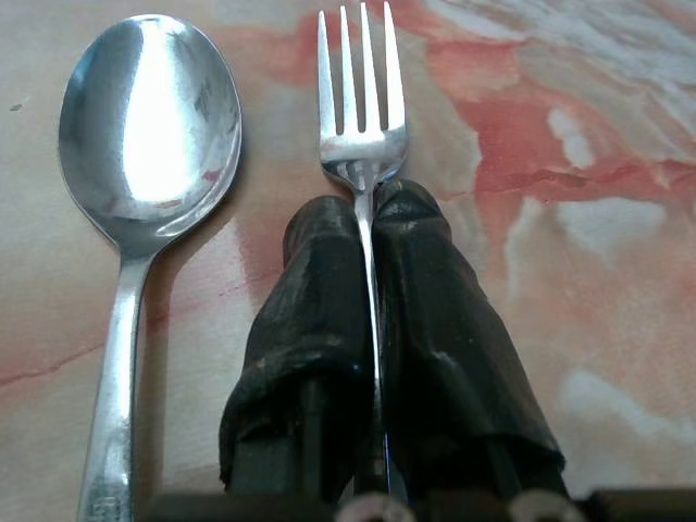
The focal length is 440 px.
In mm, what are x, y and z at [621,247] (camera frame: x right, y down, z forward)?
(74, -3, 116)

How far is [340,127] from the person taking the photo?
0.420 ft

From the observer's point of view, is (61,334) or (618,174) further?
(618,174)

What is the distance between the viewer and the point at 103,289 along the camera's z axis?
0.298ft

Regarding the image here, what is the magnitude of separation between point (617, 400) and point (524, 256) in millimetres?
39

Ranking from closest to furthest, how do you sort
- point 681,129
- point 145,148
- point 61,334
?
point 61,334 < point 145,148 < point 681,129

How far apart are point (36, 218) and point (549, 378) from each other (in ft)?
0.393

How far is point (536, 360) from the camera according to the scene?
9.9 centimetres

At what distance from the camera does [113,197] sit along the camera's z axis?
10.4 cm

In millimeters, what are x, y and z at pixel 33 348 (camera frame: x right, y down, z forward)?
(-60, 18, 85)

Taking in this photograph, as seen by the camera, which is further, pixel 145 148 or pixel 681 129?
pixel 681 129

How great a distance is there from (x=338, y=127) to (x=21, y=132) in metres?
0.080

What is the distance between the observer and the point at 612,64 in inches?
6.42

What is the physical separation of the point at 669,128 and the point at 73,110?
181 mm

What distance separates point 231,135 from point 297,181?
22mm

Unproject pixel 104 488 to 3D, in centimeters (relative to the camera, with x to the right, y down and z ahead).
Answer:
(-4.0, 3.9, 7.3)

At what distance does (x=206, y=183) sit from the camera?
0.358ft

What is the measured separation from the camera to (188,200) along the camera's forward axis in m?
0.107

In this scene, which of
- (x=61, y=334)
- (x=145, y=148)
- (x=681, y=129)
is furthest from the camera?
(x=681, y=129)

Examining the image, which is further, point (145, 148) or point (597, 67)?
point (597, 67)

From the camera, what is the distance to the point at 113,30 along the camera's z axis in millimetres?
123

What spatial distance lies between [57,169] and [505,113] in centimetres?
12.8

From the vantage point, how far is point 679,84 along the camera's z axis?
16.0 cm
